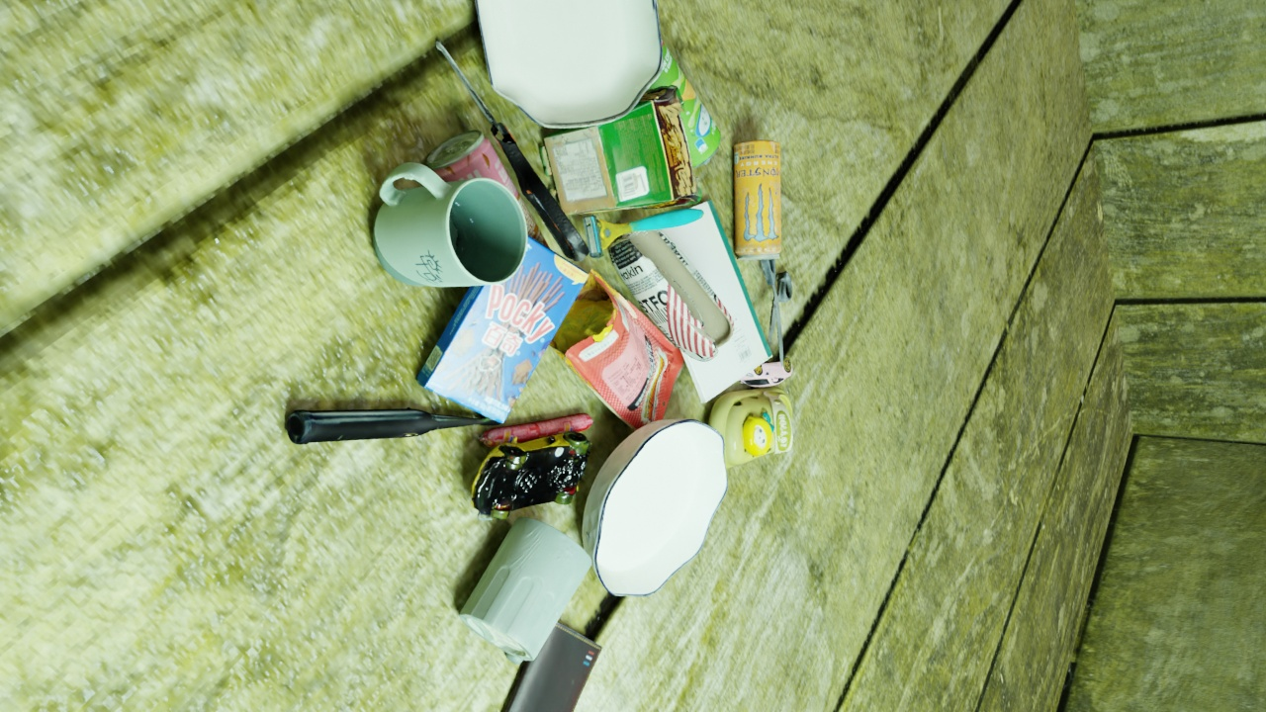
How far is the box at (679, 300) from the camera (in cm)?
97.4
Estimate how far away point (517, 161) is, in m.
0.791
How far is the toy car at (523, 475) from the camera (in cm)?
85.4
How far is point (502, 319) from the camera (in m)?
0.780
